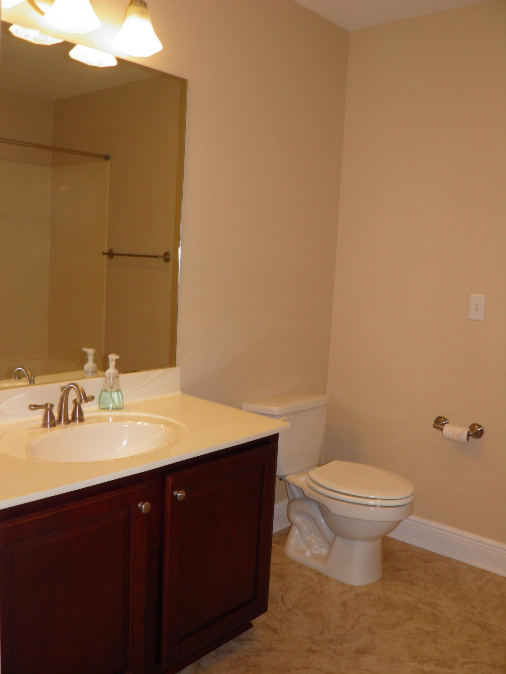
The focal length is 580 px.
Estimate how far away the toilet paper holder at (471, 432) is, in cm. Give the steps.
Endpoints: (432, 424), (483, 434)
Real size ≈ 23.6 cm
Size in pixels = sqrt((483 - 432)^2 + (434 - 424)^2) = 52 px
Depth = focal length * real size / size in pixels = 580 * 23.6 / 52 = 263.2 cm
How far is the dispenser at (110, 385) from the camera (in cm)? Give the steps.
Endpoints: (111, 354), (110, 410)
Real size ≈ 20.4 cm
Size in pixels = sqrt((111 - 110)^2 + (410 - 354)^2) = 56 px
Depth = focal length * real size / size in pixels = 580 * 20.4 / 56 = 211.3 cm
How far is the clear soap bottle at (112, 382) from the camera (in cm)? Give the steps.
Endpoints: (111, 353), (111, 410)
Real size ≈ 20.4 cm
Size in pixels = 410 - 353 = 57 px
Depth = focal length * real size / size in pixels = 580 * 20.4 / 57 = 207.6 cm
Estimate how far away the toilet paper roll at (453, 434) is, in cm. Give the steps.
Endpoints: (442, 432), (469, 438)
Real size ≈ 12.5 cm
Size in pixels = sqrt((469 - 442)^2 + (438 - 432)^2) = 28 px
Depth = focal length * real size / size in pixels = 580 * 12.5 / 28 = 258.9 cm
